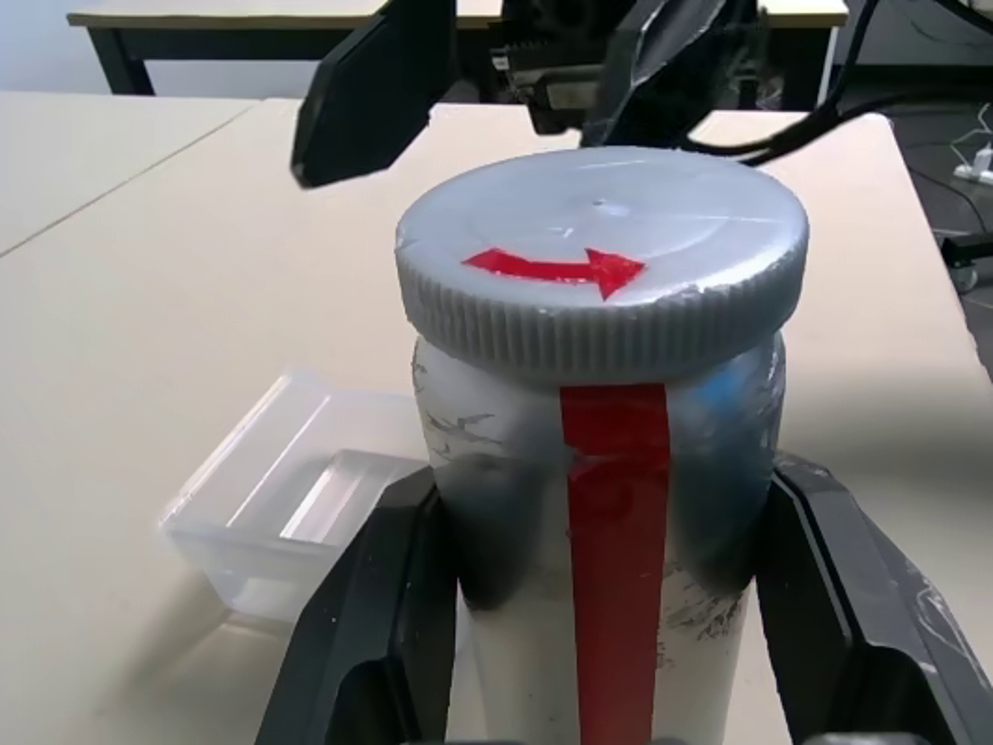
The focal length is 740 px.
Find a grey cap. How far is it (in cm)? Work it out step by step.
Position in the image: (611, 262)
Opposite edges: (398, 271), (805, 259)
Span in the image = √((805 - 398)² + (271 - 259)²) = 407 px
True span ≈ 4.6 cm
Distance = focal length × true span / span in the image = 740 × 4.6 / 407 = 8.4 cm
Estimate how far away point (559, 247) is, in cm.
8.5
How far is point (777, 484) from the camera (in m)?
0.104
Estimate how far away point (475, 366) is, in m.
0.084
